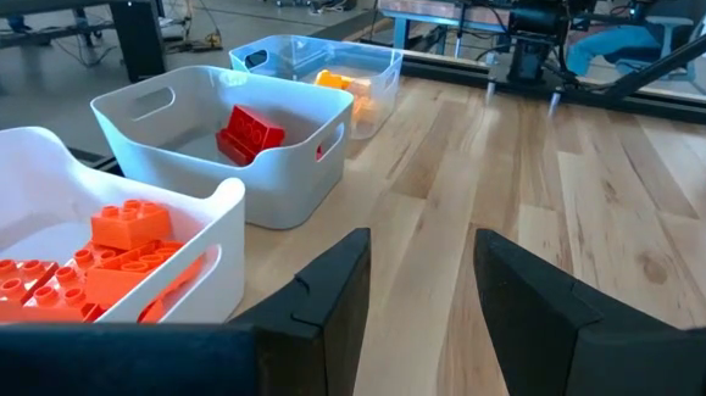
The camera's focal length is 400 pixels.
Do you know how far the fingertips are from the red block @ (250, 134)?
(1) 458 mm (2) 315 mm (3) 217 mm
2
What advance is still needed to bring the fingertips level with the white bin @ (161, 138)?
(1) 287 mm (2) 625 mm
1
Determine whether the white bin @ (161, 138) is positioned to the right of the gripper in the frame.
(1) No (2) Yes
1
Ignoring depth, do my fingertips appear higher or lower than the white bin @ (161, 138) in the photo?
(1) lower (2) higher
1
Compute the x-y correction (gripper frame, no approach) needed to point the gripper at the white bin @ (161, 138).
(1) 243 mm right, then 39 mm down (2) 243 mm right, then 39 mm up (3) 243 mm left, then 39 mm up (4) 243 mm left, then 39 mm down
4
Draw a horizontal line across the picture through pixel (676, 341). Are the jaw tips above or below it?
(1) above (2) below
1
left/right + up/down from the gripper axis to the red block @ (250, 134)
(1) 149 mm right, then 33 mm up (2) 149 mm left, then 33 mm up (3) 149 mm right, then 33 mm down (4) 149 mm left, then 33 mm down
4
